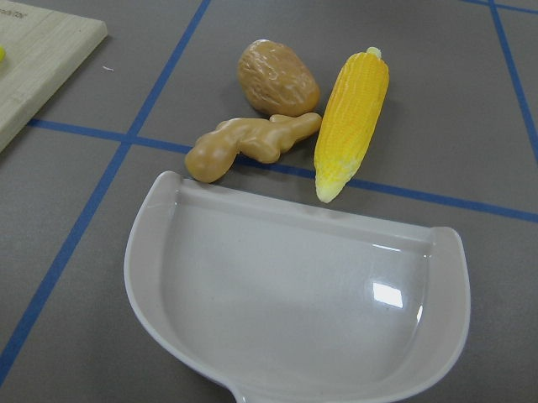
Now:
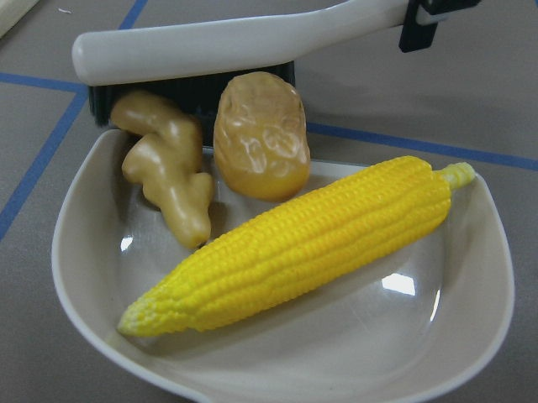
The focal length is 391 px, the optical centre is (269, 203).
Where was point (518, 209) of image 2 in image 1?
[483, 246]
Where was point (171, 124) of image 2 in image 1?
moved
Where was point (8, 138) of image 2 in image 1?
[67, 180]
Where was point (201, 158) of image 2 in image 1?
moved
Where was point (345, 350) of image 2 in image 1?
[340, 358]
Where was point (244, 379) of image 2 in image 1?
[261, 378]
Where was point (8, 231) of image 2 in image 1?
[71, 257]
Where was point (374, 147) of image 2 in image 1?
[366, 192]
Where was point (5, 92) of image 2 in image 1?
[62, 140]
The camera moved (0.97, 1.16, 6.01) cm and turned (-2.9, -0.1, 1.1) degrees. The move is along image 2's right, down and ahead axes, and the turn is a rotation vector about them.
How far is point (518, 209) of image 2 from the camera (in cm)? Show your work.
In image 1: (483, 246)
Lens distortion: small
With the camera's turn undone = (483, 246) rotated by (2.9, 0.1, -1.1) degrees = (484, 222)
Disparity in x = 484 - 518 = -34 px
Pixels from centre = 484 - 269 = 215 px
Depth = (focal length × move right - pixels from centre × move ahead) / disparity = (391 × 0.97 - 215 × 6.01) / (-34) = (379.27 - 1292.15) / (-34) = -912.88 / (-34) = 26.8 cm
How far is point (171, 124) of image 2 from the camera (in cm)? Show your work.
In image 1: it moved, so can't triangulate
Depth by eye ≈ 22.5 cm
